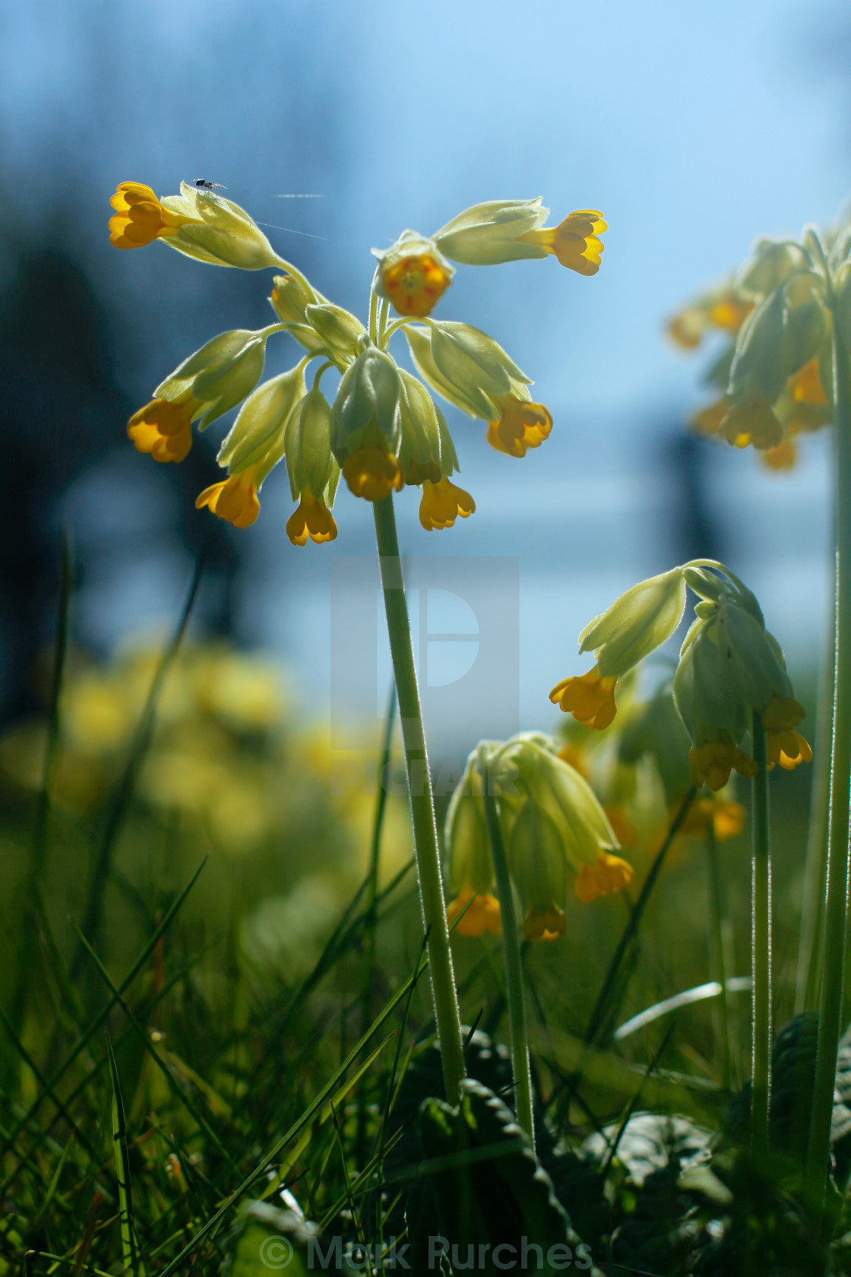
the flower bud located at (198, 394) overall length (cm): 2.9
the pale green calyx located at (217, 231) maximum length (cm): 2.3
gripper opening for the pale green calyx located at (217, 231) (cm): 1.1
